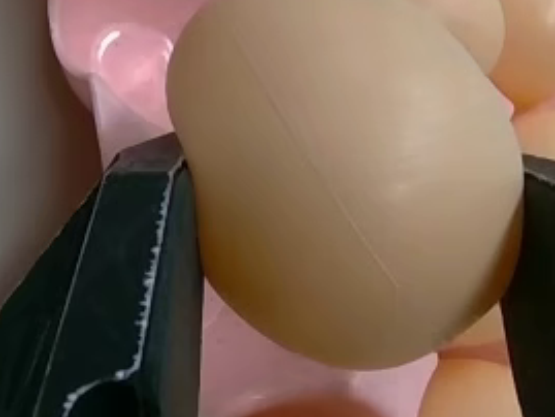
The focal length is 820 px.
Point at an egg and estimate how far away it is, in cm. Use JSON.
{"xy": [351, 147], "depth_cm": 8.1}
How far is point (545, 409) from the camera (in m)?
0.082
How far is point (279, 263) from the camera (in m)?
0.082
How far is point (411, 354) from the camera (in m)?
0.086
